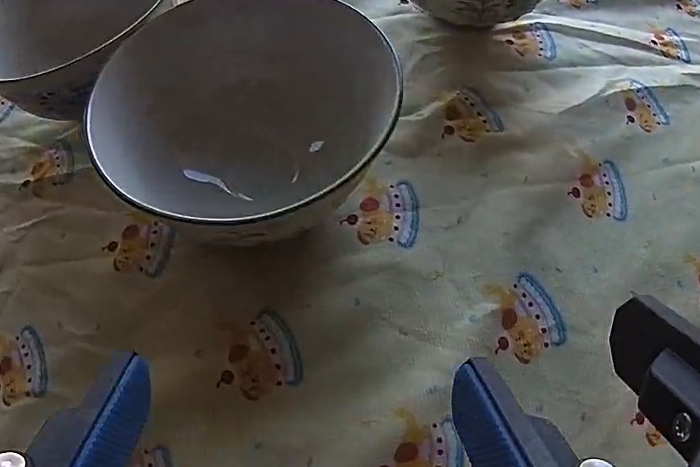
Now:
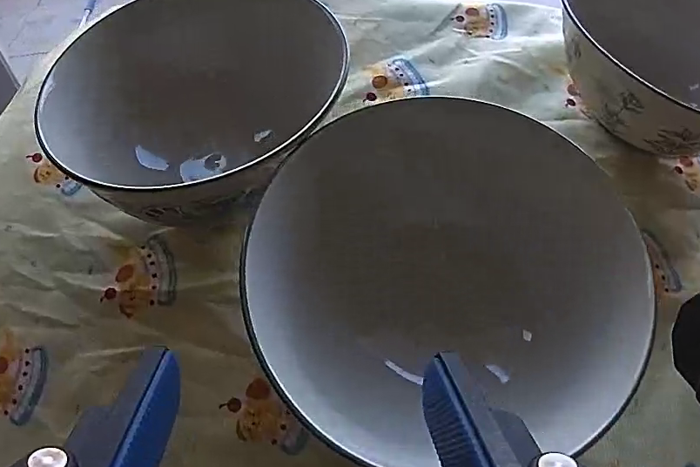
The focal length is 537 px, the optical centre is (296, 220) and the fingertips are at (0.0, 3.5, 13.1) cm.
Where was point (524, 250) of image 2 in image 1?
[311, 89]
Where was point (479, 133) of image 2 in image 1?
[264, 10]
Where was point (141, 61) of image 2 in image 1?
[44, 13]
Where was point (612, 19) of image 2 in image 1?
out of view
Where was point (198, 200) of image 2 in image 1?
[68, 83]
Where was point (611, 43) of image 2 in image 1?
out of view
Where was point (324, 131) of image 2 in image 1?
[147, 24]
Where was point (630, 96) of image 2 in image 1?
out of view
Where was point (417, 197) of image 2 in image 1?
[224, 64]
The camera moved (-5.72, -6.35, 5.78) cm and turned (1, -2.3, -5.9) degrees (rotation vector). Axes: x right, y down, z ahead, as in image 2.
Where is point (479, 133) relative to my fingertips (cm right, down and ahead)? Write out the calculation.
In image 1: (264, 10)
Lens distortion: small
Without the rotation = (264, 10) rotated by (-1, 2.3, 5.9) degrees = (307, 20)
Parallax in x = 307 - 479 = -172 px
Pixels from centre = 307 - 296 = 11 px
Depth = (focal length · move right - pixels from centre · move ahead) / parallax = (537 · (-5.72) - 11 · 5.78) / (-172) = (-3071.64 - 63.58) / (-172) = -3135.22 / (-172) = 18.2 cm
Right of the camera ≈ 6.5 cm
Down from the camera ≈ -3.1 cm
From the fingertips = (right, down, depth) - fingertips = (6.5, -3.1, 18.2) - (0.0, 3.5, 13.1) = (6.5, -6.6, 5.1) cm
Is that point where the fingertips would close? no
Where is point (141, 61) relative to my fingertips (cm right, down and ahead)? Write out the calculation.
In image 1: (44, 13)
Lens distortion: too large to triangulate
Depth by eye ≈ 23.2 cm
Right of the camera ≈ -7.1 cm
Down from the camera ≈ -7.3 cm
From the fingertips = (right, down, depth) - fingertips = (-7.1, -7.3, 23.2) - (0.0, 3.5, 13.1) = (-7.1, -10.8, 10.1) cm
Is that point where the fingertips would close? no
